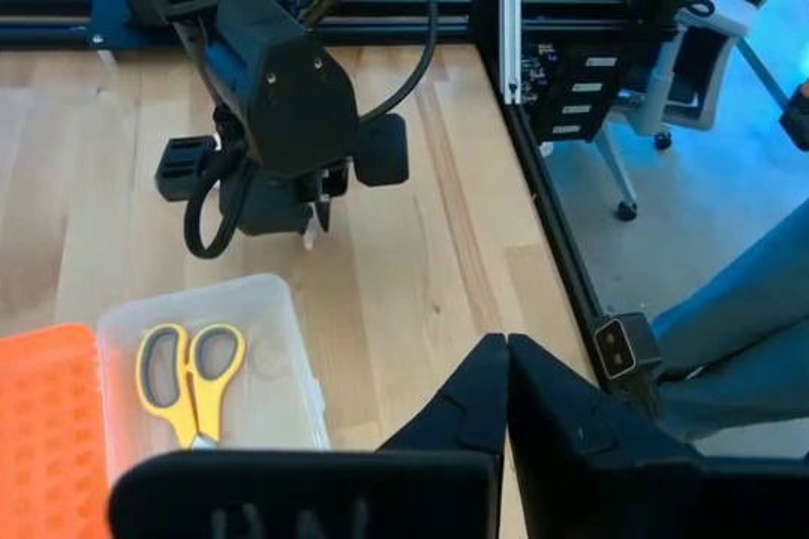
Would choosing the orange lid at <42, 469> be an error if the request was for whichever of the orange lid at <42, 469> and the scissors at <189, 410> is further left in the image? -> no
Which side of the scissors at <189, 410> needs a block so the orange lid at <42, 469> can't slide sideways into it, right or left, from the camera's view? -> left
